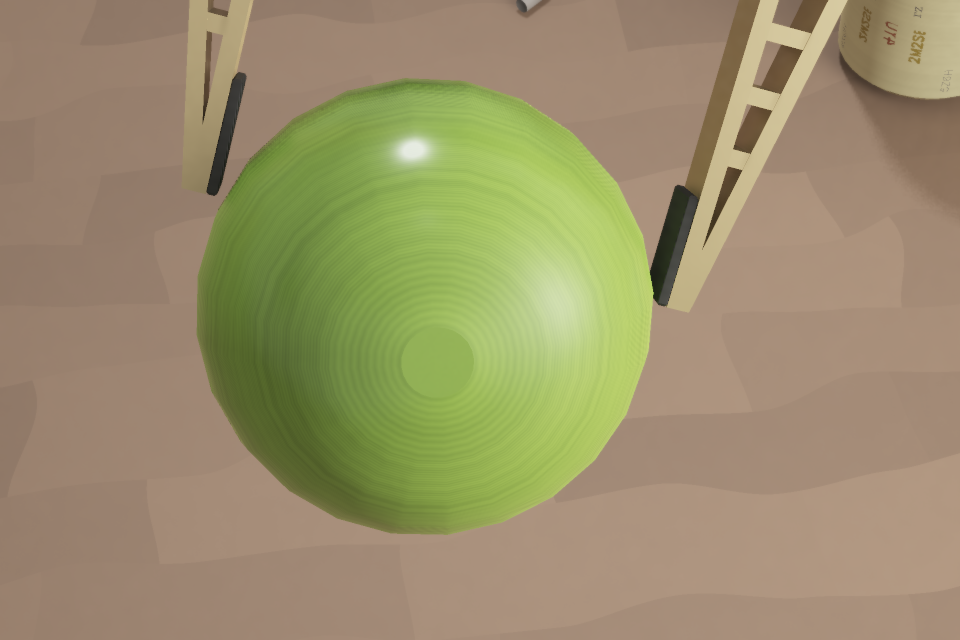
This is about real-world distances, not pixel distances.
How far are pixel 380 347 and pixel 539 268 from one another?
2.9 centimetres

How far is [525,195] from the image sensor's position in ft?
0.88

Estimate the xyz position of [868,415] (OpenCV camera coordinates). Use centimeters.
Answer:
(13.2, 3.2, 56.0)

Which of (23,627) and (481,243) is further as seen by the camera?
(23,627)

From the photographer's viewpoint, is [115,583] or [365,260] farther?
[115,583]

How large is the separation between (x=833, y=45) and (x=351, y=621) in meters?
0.33

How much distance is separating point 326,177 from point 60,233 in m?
0.39

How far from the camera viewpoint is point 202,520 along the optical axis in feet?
1.79

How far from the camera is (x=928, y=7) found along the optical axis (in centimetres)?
62.1

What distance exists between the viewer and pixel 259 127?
26.36 inches

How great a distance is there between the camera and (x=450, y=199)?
26.2 cm

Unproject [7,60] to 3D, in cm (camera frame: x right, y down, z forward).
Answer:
(-20.2, -11.1, 70.5)

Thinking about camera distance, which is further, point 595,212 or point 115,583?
point 115,583

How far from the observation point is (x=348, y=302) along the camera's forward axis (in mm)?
261

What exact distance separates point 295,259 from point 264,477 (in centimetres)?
30.1

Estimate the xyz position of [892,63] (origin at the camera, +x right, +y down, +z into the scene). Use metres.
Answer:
(0.162, -0.101, 0.647)

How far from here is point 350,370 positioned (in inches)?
10.34

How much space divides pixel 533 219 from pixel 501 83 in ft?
1.39

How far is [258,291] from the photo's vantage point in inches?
10.54

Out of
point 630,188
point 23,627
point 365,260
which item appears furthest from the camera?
point 630,188

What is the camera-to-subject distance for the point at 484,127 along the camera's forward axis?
0.894 feet

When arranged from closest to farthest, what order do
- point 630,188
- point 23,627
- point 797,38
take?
point 797,38 → point 23,627 → point 630,188

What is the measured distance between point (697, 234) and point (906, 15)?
366mm
